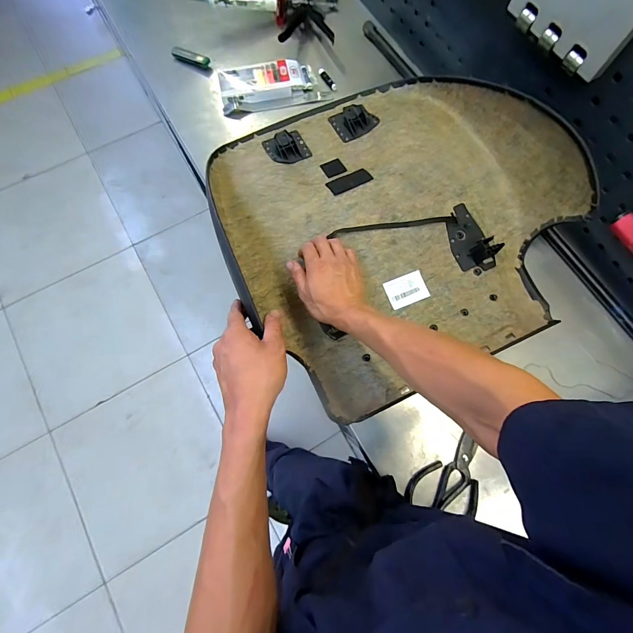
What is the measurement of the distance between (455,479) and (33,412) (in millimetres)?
1475

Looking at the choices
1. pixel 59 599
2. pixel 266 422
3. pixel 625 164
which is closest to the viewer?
pixel 266 422

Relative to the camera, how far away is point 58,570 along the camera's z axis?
3.918 feet

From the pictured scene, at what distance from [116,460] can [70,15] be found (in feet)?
7.127

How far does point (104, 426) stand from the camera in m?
1.326

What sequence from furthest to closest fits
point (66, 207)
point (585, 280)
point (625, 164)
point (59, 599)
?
point (66, 207) > point (59, 599) > point (585, 280) > point (625, 164)

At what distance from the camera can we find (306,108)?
68.3 centimetres

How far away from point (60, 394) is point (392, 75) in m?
1.522

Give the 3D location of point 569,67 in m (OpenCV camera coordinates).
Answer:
(0.345, -0.339, 0.434)

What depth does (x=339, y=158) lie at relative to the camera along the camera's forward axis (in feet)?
2.046

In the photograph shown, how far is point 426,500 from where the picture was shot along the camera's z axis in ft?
1.651

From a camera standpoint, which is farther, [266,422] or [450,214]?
[450,214]

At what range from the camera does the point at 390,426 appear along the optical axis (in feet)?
1.754

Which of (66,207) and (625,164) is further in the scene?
(66,207)

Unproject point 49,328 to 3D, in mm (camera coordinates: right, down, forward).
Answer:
(-1053, 46, 1355)

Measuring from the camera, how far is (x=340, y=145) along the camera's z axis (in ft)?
2.094

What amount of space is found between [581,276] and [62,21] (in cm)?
253.1

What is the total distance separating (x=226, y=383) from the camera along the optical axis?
0.353 metres

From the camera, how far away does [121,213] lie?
1480mm

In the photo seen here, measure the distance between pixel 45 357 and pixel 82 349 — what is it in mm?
132

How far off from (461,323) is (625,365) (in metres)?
0.325

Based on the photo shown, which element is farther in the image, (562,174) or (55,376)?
(55,376)

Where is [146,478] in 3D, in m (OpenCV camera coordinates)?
(-0.667, 0.637, 1.349)
